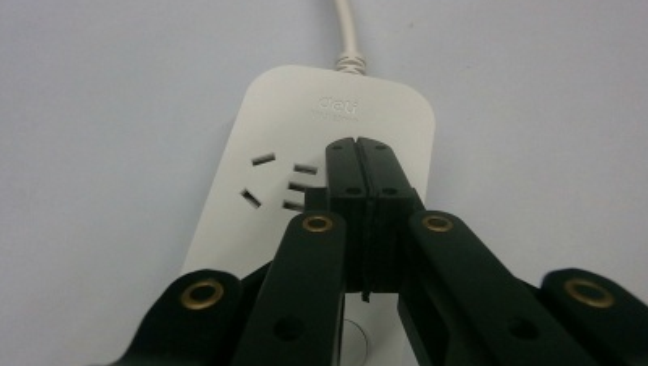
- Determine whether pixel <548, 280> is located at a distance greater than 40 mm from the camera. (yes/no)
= Yes.
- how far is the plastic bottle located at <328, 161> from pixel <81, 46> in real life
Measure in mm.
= Plastic bottle not found.
